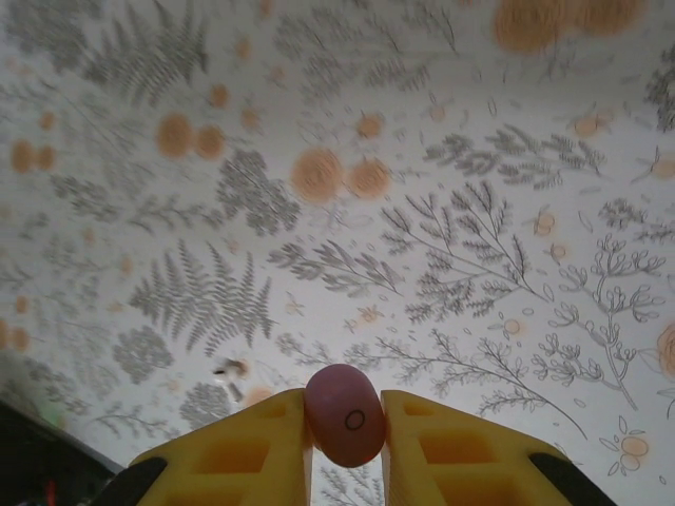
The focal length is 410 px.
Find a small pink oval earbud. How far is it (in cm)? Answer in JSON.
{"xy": [343, 408], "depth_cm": 7.9}
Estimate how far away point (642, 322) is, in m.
0.24
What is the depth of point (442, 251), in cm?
27.8
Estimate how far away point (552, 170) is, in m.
0.25
